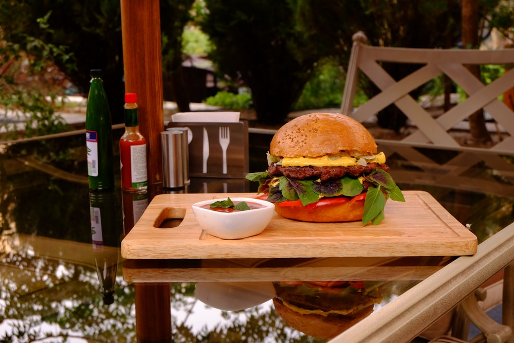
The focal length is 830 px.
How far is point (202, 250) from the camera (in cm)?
82.0
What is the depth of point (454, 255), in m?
0.842
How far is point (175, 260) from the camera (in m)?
0.836
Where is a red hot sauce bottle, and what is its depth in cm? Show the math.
Pixel: (133, 149)
Edge pixels: (130, 93), (135, 191)
Apparent size = sqrt((135 - 130)^2 + (191 - 93)^2) = 98 px
Physical size: about 12.5 cm
Depth = focal length * physical size / apparent size = 830 * 12.5 / 98 = 105.9 cm
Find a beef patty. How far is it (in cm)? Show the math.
Pixel: (323, 171)
Edge pixels: (268, 172), (388, 169)
Apparent size = sqrt((388 - 268)^2 + (172 - 169)^2) = 120 px
Physical size: about 13.5 cm
Depth = focal length * physical size / apparent size = 830 * 13.5 / 120 = 93.4 cm
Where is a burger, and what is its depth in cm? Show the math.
Pixel: (326, 172)
Edge pixels: (268, 158), (400, 192)
Apparent size = sqrt((400 - 268)^2 + (192 - 158)^2) = 136 px
Physical size: about 15.4 cm
Depth = focal length * physical size / apparent size = 830 * 15.4 / 136 = 94.0 cm
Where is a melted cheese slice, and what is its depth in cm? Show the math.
Pixel: (333, 161)
Edge pixels: (281, 163), (384, 159)
Apparent size = sqrt((384 - 281)^2 + (163 - 159)^2) = 103 px
Physical size: about 11.6 cm
Depth = focal length * physical size / apparent size = 830 * 11.6 / 103 = 93.5 cm
